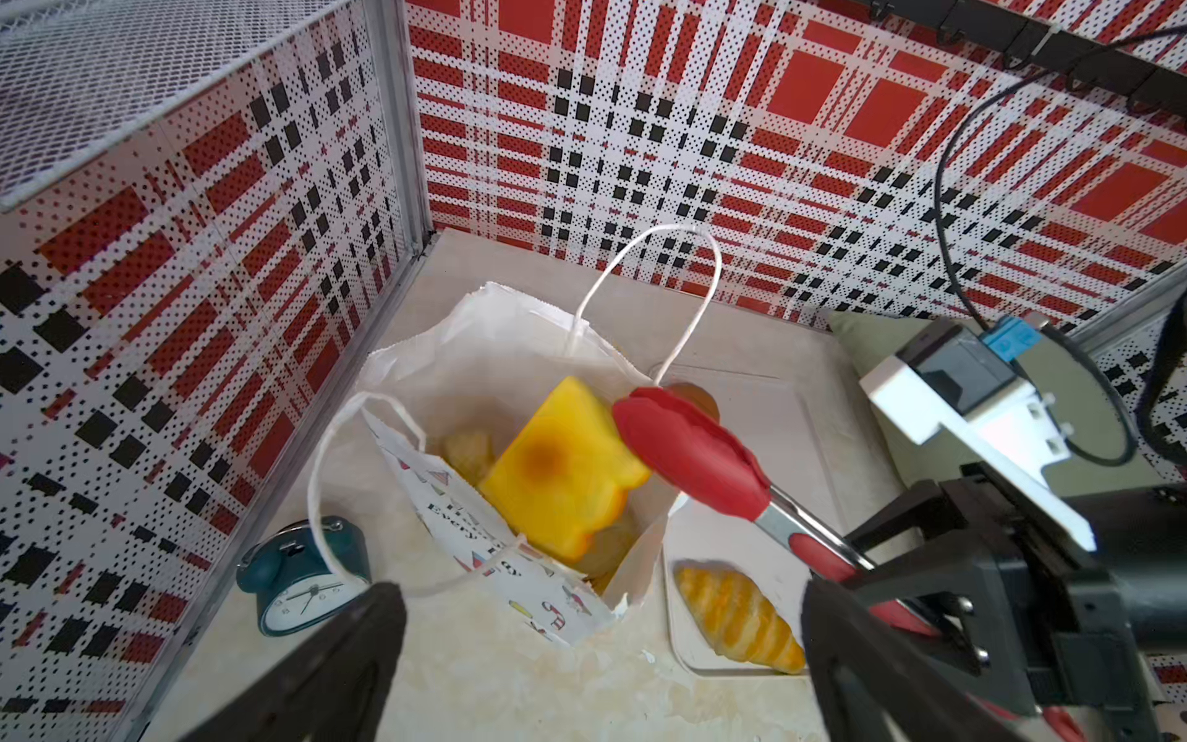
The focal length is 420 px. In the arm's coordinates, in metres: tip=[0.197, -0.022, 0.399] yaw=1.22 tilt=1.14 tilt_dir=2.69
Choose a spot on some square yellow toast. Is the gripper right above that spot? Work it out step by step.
Square yellow toast: pixel (565, 475)
Spot straight below the gripper: (505, 686)
Gap right in the image ≈ 0.009 m
Gap up in the image ≈ 0.083 m
Image right, in the arm's axes = (cos(yaw), sin(yaw)) = (cos(1.22), sin(1.22)) = (0.344, 0.939)
Image up, in the arm's axes = (-sin(yaw), cos(yaw)) = (-0.939, 0.344)
Move = gap right · image right + gap up · image up = 0.009 · (0.344, 0.939) + 0.083 · (-0.939, 0.344) = (-0.075, 0.037) m
Target = tip + move = (0.197, -0.022) + (-0.075, 0.037) = (0.122, 0.015) m
Distance to move = √((-0.075)² + 0.037²) = 0.084 m
Lined up (within 0.02 m)? 0.084 ≥ 0.02, so no
